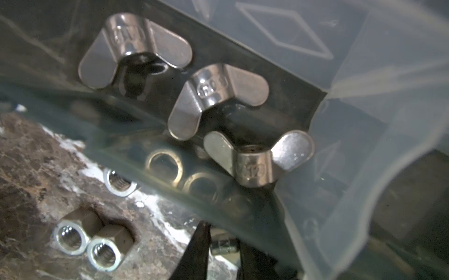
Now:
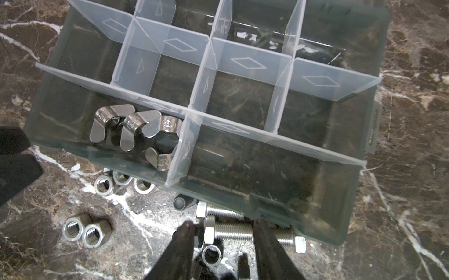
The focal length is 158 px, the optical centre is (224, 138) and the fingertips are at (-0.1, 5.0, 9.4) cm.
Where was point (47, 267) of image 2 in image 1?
[40, 267]
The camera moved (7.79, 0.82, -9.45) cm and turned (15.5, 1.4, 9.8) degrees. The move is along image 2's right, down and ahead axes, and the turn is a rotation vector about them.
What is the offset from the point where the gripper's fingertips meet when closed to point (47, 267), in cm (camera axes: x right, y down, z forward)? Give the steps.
Same point in image 1: (40, 267)
Lens distortion: small
Corrected for the turn = (40, 267) rotated by (-15.5, -1.4, -9.8) degrees = (-6, 419)
Disparity in y = 419 - 267 = 152 px
Pixels from centre = 419 - 138 = 281 px
Depth = (focal length * move down - pixels from centre * move ahead) / disparity = (158 * 0.82 - 281 * (-9.45)) / 152 = (129.56 - (-2655.45)) / 152 = 2785.01 / 152 = 18.3 cm
Right of the camera ≈ -20.6 cm
Down from the camera ≈ 14.0 cm
From the fingertips = (right, down, depth) - fingertips = (-20.6, 14.0, 18.3) - (-0.1, 5.0, 9.4) = (-20.5, 9.0, 8.9) cm
Would the fingertips close on that exact spot? no
